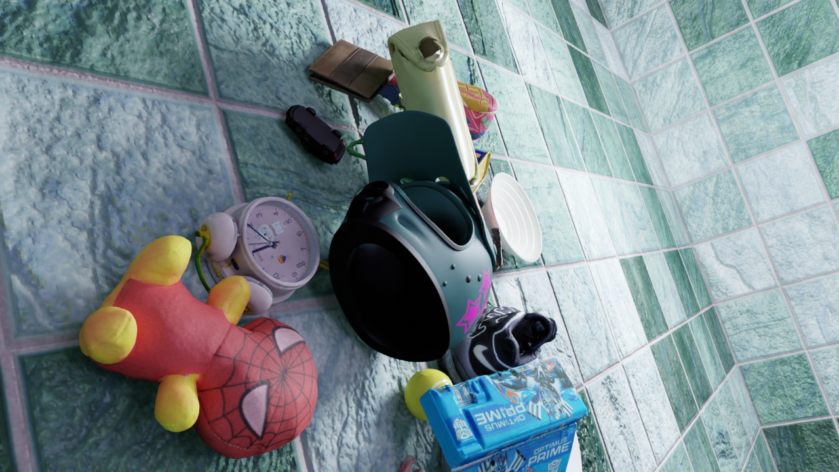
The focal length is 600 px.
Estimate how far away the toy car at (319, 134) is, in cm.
79.0
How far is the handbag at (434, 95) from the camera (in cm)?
84.1
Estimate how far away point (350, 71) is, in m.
0.870
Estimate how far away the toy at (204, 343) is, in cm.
53.0
